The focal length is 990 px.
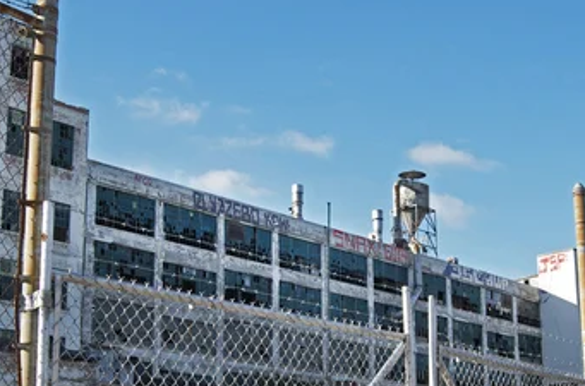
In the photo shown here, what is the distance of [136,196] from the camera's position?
154 ft

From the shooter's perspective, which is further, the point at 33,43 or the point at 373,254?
the point at 373,254

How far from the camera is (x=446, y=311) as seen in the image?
6099 cm

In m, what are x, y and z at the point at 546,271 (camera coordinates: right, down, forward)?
(18.97, 5.89, 73.42)

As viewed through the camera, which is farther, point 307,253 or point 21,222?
point 307,253

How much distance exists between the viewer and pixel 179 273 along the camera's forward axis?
4782cm

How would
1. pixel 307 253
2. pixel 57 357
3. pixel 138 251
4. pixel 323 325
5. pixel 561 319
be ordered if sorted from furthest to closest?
pixel 561 319
pixel 307 253
pixel 138 251
pixel 323 325
pixel 57 357

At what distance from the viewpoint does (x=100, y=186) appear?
149ft

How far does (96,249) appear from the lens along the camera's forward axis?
4449 cm

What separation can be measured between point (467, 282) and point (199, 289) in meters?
22.1

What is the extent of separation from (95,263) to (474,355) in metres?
38.7

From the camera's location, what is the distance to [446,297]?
2433 inches

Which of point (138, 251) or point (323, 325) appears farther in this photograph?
point (138, 251)

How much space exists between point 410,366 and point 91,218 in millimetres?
39730

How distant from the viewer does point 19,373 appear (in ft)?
14.4

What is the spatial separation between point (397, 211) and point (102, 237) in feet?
79.2

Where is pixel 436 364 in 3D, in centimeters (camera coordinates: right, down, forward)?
(92, 110, 628)

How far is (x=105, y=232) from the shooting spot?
1765 inches

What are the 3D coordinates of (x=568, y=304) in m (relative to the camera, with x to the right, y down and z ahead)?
(19.70, 7.94, 69.90)

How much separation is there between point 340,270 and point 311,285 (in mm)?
2741

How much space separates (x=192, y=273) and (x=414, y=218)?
19.2 m

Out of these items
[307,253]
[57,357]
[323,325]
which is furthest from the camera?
[307,253]

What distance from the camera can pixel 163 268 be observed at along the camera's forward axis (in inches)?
1853
